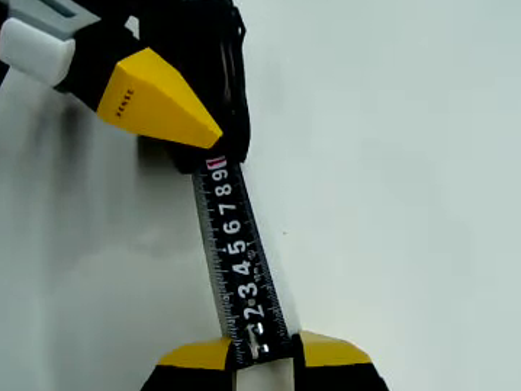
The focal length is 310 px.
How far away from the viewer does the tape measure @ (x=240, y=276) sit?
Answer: 4.9 inches
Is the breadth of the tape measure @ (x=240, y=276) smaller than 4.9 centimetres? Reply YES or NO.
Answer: YES
